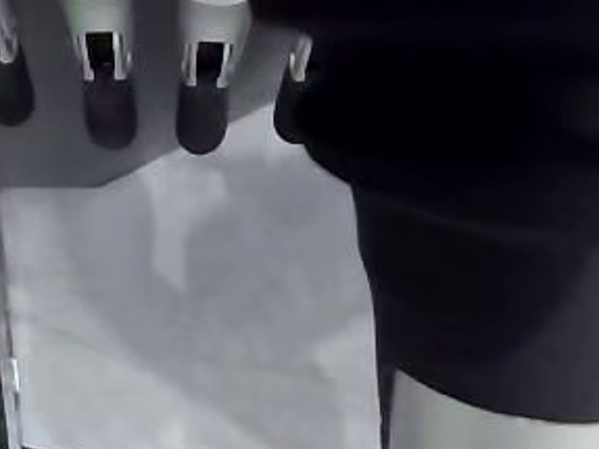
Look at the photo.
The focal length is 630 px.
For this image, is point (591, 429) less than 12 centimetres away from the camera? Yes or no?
Yes
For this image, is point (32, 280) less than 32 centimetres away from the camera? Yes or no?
No
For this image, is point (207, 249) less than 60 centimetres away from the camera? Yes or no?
Yes
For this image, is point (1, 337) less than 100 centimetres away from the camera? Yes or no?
Yes
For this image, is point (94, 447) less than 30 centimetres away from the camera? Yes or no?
No
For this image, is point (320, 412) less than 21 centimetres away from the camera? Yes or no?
No
